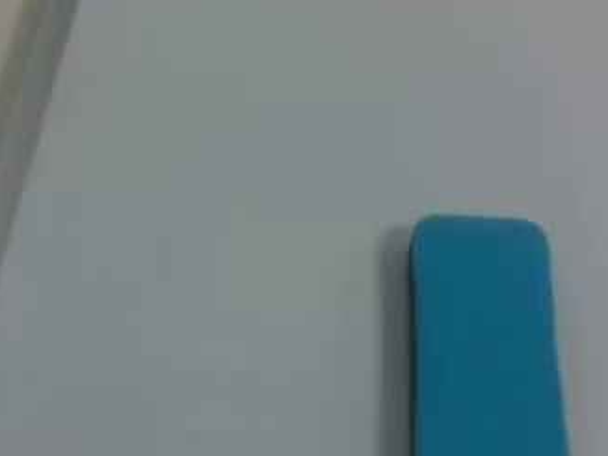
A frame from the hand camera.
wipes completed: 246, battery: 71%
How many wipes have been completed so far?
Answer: 246 wipes
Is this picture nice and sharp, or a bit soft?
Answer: soft and slightly blurry
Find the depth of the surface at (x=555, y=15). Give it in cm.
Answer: The range from the camera to the surface at (x=555, y=15) is 48.1 centimeters.
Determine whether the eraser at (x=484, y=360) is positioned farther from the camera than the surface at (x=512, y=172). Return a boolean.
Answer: false
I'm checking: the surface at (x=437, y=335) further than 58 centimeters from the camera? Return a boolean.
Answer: false
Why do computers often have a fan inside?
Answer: The fan moves air through the computer to keep its parts from overheating.
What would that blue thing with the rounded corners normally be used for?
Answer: probably wiping marker off
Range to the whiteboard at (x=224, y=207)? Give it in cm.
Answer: The camera depth at the whiteboard at (x=224, y=207) is 41.3 centimeters.
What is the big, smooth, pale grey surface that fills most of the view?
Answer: It looks like a whiteboard or a similar smooth panel.
